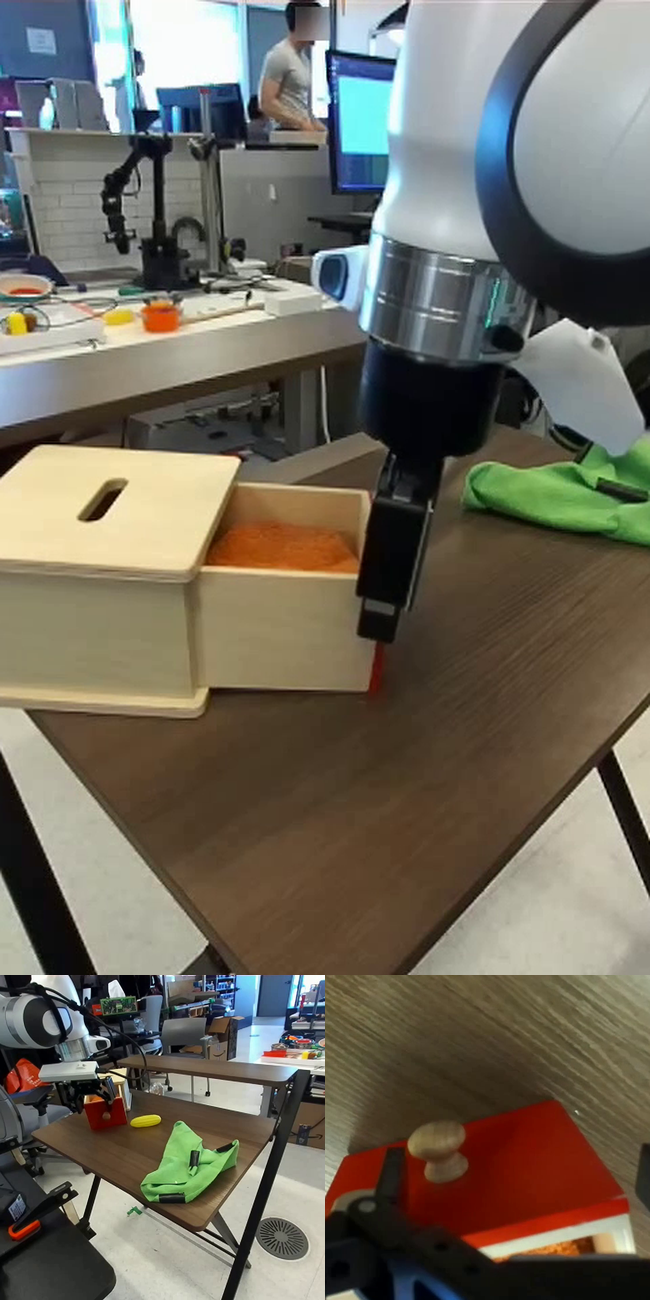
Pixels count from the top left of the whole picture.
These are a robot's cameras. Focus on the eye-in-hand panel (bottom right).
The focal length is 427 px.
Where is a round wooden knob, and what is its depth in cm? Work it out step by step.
Location: (438, 1142)
Edges: (434, 1121), (443, 1182)
Span in pixels = sqrt((443 - 434)**2 + (1182 - 1121)**2) = 62 px
Real span ~ 2.5 cm
Depth = focal length * real span / span in pixels = 427 * 2.5 / 62 = 17.2 cm
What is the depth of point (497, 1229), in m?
0.140
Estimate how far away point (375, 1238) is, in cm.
10.1
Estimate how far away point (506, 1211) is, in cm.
14.6
